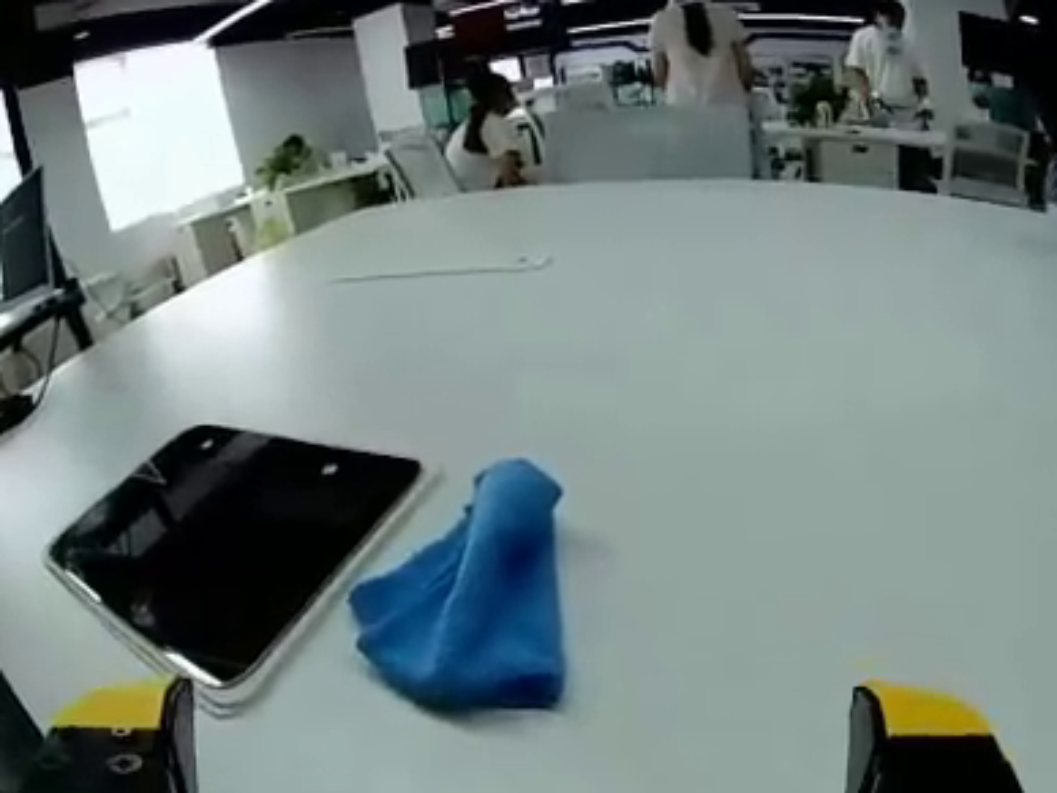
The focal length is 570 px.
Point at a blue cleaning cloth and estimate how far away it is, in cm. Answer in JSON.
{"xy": [464, 628], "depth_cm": 18.7}
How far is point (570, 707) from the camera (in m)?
0.169
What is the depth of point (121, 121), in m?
3.662
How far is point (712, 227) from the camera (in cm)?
66.1
